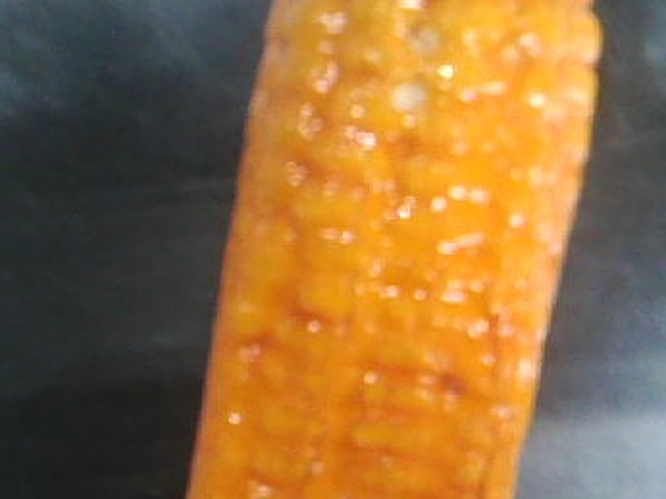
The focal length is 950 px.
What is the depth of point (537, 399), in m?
0.142
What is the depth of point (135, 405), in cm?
15.2
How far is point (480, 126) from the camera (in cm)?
9.4
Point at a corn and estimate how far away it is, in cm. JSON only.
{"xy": [418, 133], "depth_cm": 9.4}
